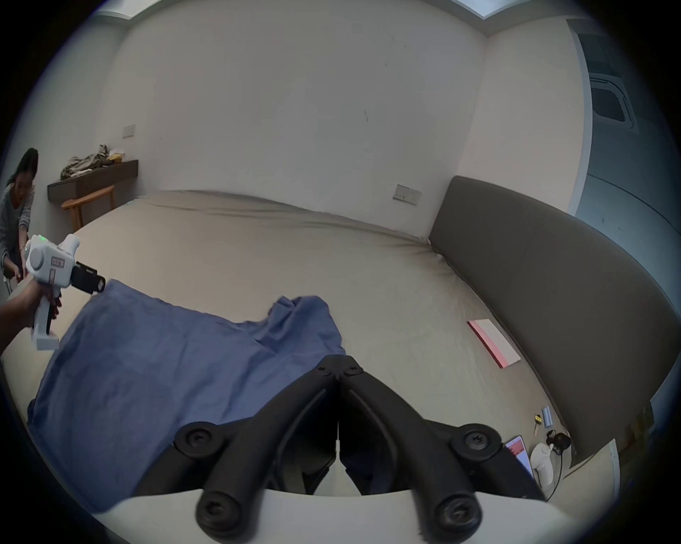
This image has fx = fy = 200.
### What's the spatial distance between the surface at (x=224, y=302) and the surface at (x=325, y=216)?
Measured point to point, the surface at (x=224, y=302) and the surface at (x=325, y=216) are 84.0 cm apart.

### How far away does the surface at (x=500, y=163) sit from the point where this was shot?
The range from the camera to the surface at (x=500, y=163) is 74.1 cm.

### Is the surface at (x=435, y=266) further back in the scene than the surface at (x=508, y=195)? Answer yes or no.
Yes.

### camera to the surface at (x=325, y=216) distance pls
The camera is separated from the surface at (x=325, y=216) by 113.7 cm.

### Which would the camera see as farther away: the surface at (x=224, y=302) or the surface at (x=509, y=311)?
Between the surface at (x=224, y=302) and the surface at (x=509, y=311), the object deeper in the scene is the surface at (x=509, y=311).

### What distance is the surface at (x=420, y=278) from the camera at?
Measured from the camera, the surface at (x=420, y=278) is 79.0 cm away.

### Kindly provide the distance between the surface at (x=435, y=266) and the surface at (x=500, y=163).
The distance of the surface at (x=435, y=266) from the surface at (x=500, y=163) is about 69.1 cm.

